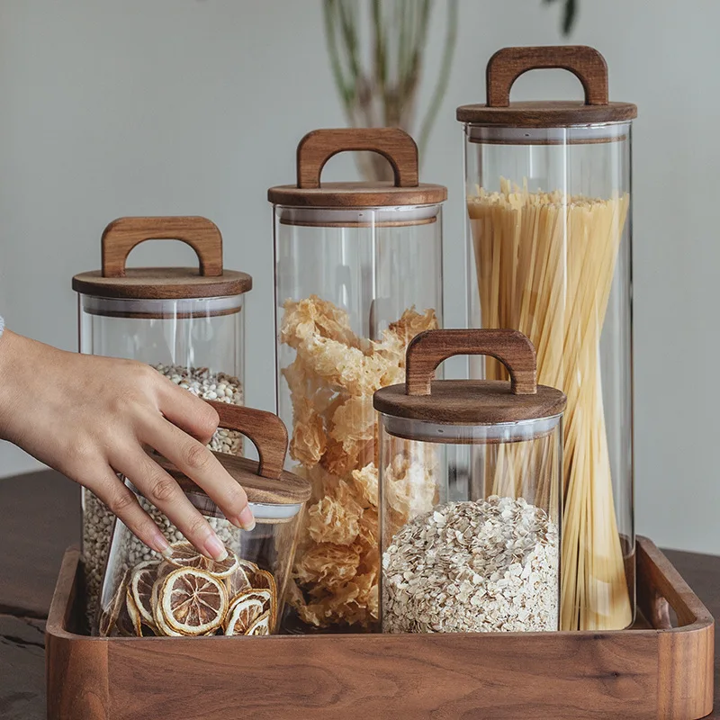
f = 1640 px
What's the distance to the dried lemon slice located at (201, 561) from the camera position? (Unit: mm)
approximately 890 mm
how far away is the tall glass jar with spaghetti located at (565, 298) from the camera in this shot
(Unit: mm)
approximately 967 mm
Quick one: the spot at (625, 472) nearer the lens than the pile of oats? Write 1 for yes and 0 for no.
0
Estimate the distance from the camera to the wooden lid located at (470, 391). (Unit: mm)
approximately 897 mm
So how far away from us is the glass jar with dried lemon slices located at (201, 577) in this picture? (Unit: mm)
approximately 879 mm
Say the depth of the spot at (215, 475). (Unit: mm)
approximately 849 mm
How far is the spot at (113, 613) from where the picture was taken? (Unit: mm)
approximately 904 mm
